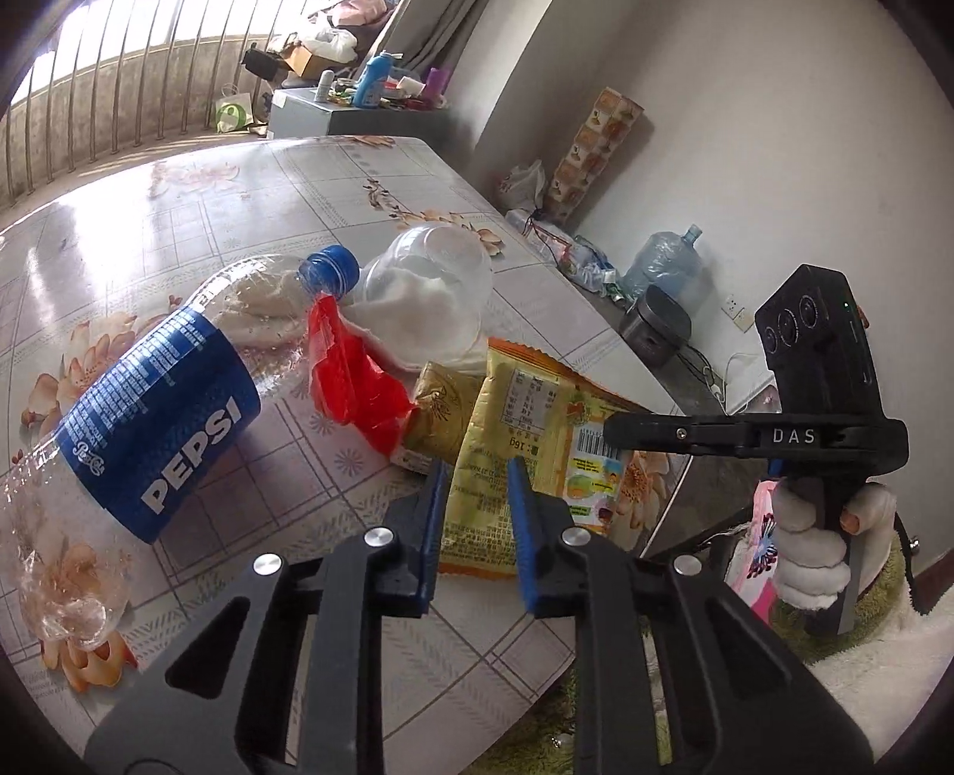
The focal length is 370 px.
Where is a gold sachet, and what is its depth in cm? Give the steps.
Position in the image: (438, 411)
Opposite edges: (425, 455), (455, 368)
Apparent size = sqrt((455 - 425)^2 + (455 - 368)^2) = 92 px
True size ≈ 4.4 cm
Depth = focal length * true size / apparent size = 370 * 4.4 / 92 = 17.7 cm
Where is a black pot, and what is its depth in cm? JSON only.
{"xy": [656, 325], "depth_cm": 117.1}
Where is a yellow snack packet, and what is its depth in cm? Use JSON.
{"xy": [536, 417], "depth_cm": 17.2}
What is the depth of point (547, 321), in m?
0.312
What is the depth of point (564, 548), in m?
0.077
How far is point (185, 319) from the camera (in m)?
0.104
